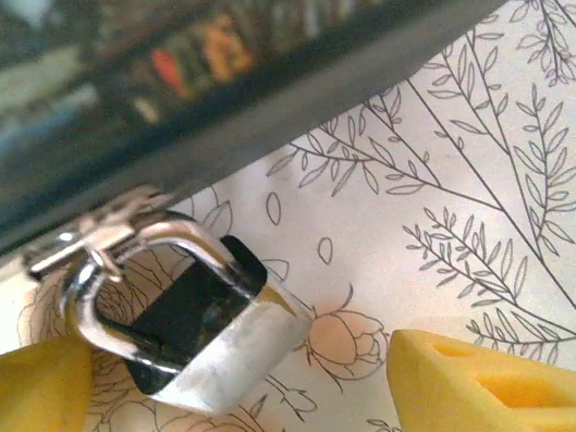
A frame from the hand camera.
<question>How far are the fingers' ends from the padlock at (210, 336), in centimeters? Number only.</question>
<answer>1.8</answer>
